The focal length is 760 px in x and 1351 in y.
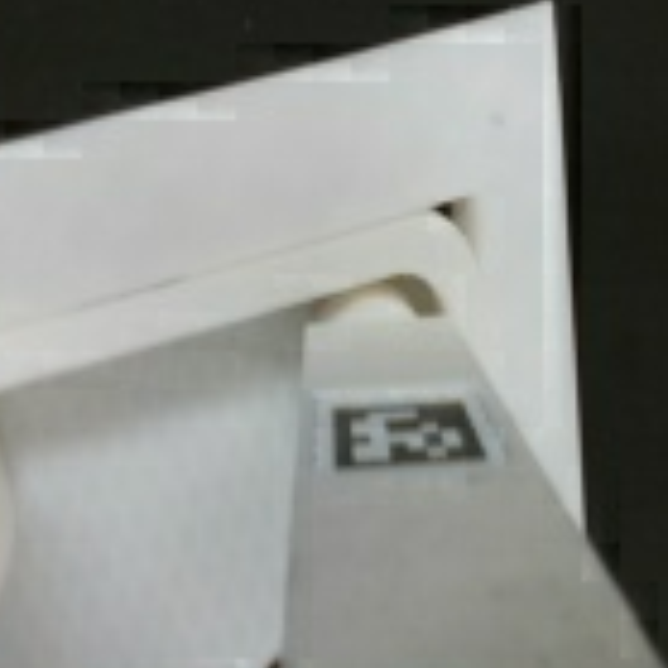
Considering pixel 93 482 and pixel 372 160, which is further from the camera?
pixel 93 482

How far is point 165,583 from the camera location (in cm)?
19.7

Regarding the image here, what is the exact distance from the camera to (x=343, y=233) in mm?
165

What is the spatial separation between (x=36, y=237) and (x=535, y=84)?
106 millimetres

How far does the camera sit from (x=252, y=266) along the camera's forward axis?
0.541 ft

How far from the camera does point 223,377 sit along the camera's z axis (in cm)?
19.3

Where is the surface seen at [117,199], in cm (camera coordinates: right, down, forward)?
(-4.4, -1.5, 16.0)

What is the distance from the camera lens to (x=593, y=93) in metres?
0.19

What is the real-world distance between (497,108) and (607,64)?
0.05 m

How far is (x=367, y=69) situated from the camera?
0.16 m

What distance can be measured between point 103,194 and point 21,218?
0.02m

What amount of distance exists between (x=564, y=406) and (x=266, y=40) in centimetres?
8.6

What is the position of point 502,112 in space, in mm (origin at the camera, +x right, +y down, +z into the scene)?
(37, -27, 163)

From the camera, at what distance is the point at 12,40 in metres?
0.18

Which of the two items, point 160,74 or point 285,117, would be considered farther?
point 160,74

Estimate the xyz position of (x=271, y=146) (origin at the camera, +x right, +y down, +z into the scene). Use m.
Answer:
(-0.013, -0.022, 0.161)

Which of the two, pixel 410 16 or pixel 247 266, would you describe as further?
pixel 410 16

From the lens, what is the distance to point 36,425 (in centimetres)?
19.0

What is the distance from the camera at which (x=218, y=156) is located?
6.32 inches

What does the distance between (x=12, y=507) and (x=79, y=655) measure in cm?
2.7

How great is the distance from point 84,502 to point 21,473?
0.01 metres
